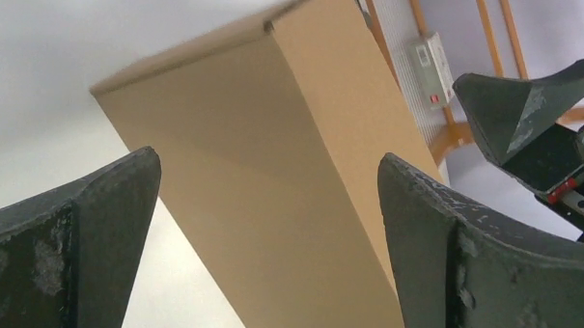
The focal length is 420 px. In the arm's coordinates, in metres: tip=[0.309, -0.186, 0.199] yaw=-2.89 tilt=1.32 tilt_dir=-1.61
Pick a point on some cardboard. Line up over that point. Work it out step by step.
Cardboard: pixel (266, 108)
Where the gripper would land: (57, 186)
Gap right in the picture ≈ 0.035 m
Gap up in the picture ≈ 0.033 m
Picture right, in the arm's axes = (cos(yaw), sin(yaw)) = (cos(-2.89), sin(-2.89)) = (-0.969, -0.249)
Picture up, in the arm's axes = (-sin(yaw), cos(yaw)) = (0.249, -0.969)
Move = gap right × picture right + gap up × picture up = 0.035 × (-0.969, -0.249) + 0.033 × (0.249, -0.969) = (-0.026, -0.041) m
Target = tip + move = (0.309, -0.186) + (-0.026, -0.041) = (0.283, -0.227) m
Distance to move = √((-0.026)² + (-0.041)²) = 0.049 m
Lined up before the move (within 0.02 m)? 0.049 ≥ 0.02, so no
